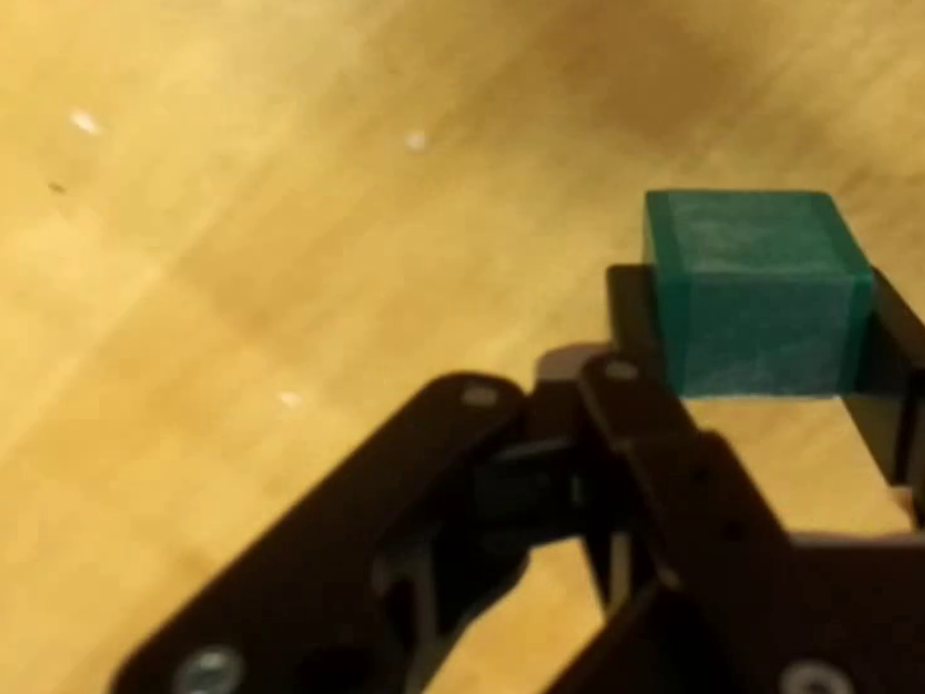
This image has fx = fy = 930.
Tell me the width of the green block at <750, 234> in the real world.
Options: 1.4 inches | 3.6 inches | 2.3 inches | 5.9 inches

1.4 inches

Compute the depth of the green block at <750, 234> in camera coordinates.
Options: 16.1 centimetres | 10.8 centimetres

16.1 centimetres

